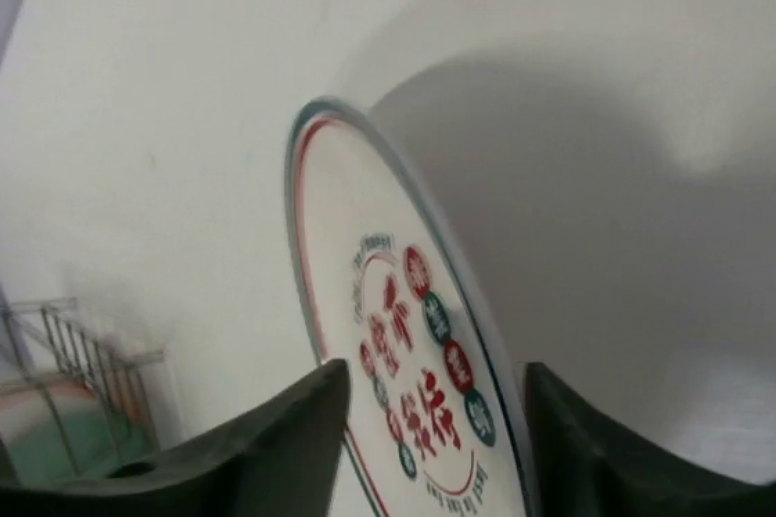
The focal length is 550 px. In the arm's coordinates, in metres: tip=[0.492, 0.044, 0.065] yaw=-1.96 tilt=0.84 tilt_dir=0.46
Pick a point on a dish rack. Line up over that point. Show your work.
Dish rack: pixel (75, 408)
Where the gripper would land: (521, 327)
Offset right in the image ≈ -0.399 m
Offset up in the image ≈ -0.167 m
Image right, in the arm's axes = (cos(yaw), sin(yaw)) = (cos(-1.96), sin(-1.96)) = (-0.379, -0.925)
Image up, in the arm's axes = (-sin(yaw), cos(yaw)) = (0.925, -0.379)
Move = offset right × image right + offset up × image up = -0.399 × (-0.379, -0.925) + (-0.167) × (0.925, -0.379) = (-0.003, 0.432) m
Target = tip + move = (0.492, 0.044) + (-0.003, 0.432) = (0.489, 0.476) m
Length of the move = √((-0.003)² + 0.432²) = 0.432 m
Lined up to begin with (within 0.02 m)? 0.432 ≥ 0.02, so no
